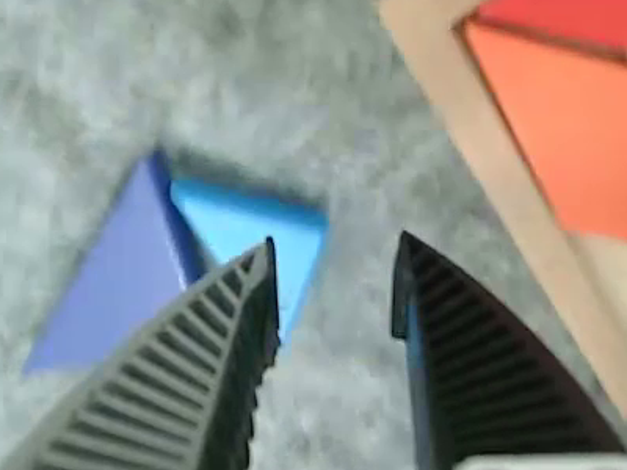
distance camera the darker blue triangle at (112, 284)
6.3 inches

Give me the depth of the tray at (529, 196).
5.8 inches

What's the camera depth reading for pixel (469, 160)?
5.7 inches

Out of pixel (10, 135) and pixel (206, 372), which one is the farther away?
Pixel (10, 135)

